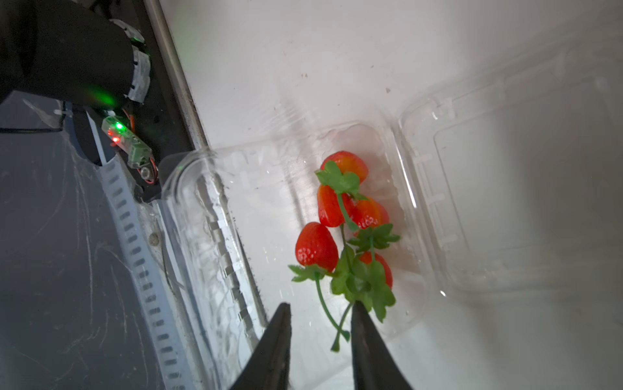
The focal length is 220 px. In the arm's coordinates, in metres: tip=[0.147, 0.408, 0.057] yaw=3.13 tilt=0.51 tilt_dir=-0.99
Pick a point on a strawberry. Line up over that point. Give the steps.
Strawberry: at (316, 248)
Going straight down, the gripper lands at: (326, 291)
Gap right in the picture: about -0.004 m
Gap up in the picture: about 0.023 m
Picture right, in the arm's axes = (cos(yaw), sin(yaw)) = (cos(3.13), sin(3.13)) = (-1.000, 0.012)
Picture up, in the arm's axes = (-sin(yaw), cos(yaw)) = (-0.012, -1.000)
Move = gap right * picture right + gap up * picture up = -0.004 * (-1.000, 0.012) + 0.023 * (-0.012, -1.000) = (0.004, -0.023) m
New position = tip + move = (0.147, 0.408) + (0.004, -0.023) = (0.151, 0.385) m
Distance to move = sqrt(0.004^2 + (-0.023)^2) = 0.023 m
Lined up before the move (within 0.02 m)? 0.023 >= 0.02, so no
